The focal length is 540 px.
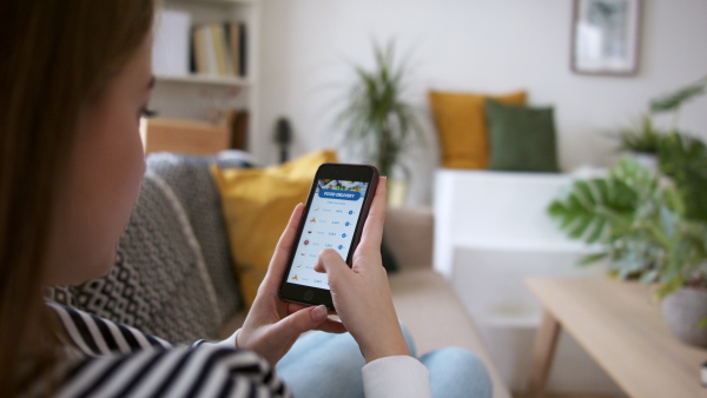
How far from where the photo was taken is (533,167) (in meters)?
2.89

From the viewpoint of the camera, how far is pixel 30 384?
0.31 m

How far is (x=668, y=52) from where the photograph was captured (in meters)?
3.21

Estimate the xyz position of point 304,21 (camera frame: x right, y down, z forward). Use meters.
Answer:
(-0.28, -1.00, 3.06)

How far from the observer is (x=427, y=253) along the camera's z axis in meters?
1.89

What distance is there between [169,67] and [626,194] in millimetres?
2093

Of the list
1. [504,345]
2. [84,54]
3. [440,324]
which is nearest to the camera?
[84,54]

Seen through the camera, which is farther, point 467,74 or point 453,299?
point 467,74

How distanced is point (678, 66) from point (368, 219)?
3.40 metres

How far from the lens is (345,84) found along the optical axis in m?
3.15

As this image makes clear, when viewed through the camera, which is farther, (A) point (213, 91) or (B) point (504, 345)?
(A) point (213, 91)

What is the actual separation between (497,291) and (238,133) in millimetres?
1511

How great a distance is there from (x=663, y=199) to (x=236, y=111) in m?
2.00

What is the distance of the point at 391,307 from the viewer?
52 cm

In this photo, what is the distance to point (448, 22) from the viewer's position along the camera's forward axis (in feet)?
10.2

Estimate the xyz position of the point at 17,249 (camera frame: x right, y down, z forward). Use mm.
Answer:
(-196, 29, 318)

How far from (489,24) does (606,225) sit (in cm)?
144

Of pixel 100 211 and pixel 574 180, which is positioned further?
pixel 574 180

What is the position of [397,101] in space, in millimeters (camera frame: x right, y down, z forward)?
(238, -524, 2938)

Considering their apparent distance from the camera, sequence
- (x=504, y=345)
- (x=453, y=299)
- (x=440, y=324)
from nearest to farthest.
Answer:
(x=440, y=324) → (x=453, y=299) → (x=504, y=345)

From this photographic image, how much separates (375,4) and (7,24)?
9.68 feet

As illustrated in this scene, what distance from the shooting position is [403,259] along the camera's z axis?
1865 mm

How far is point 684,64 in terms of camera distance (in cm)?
323
